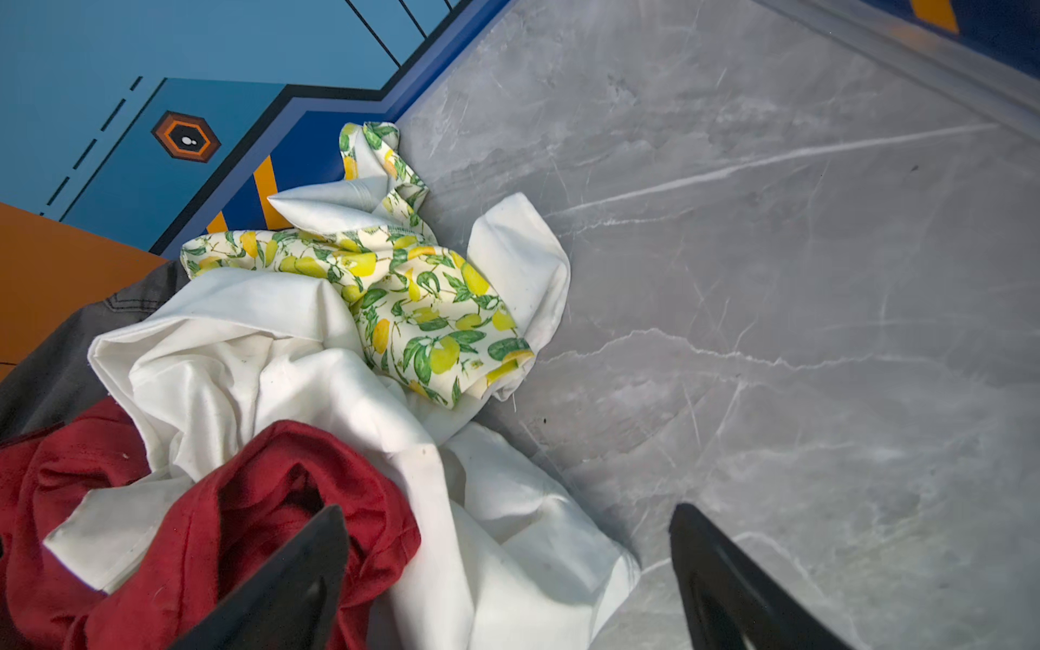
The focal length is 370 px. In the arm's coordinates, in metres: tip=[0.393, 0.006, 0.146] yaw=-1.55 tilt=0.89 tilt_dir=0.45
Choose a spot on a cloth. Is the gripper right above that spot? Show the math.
Cloth: pixel (207, 529)
Going straight down, the gripper lands at: (611, 476)
Offset right in the picture ≈ -0.158 m
Offset up in the picture ≈ -0.017 m
Picture right, in the arm's axes = (cos(yaw), sin(yaw)) = (cos(-1.55), sin(-1.55)) = (0.021, -1.000)
Picture up, in the arm's axes = (-sin(yaw), cos(yaw)) = (1.000, 0.021)
Move = offset right * picture right + offset up * picture up = -0.158 * (0.021, -1.000) + (-0.017) * (1.000, 0.021) = (-0.020, 0.158) m
Goal = tip + move = (0.393, 0.006) + (-0.020, 0.158) = (0.373, 0.164) m
Length of the move = sqrt((-0.020)^2 + 0.158^2) = 0.159 m
Lined up (within 0.02 m)? 0.159 >= 0.02, so no
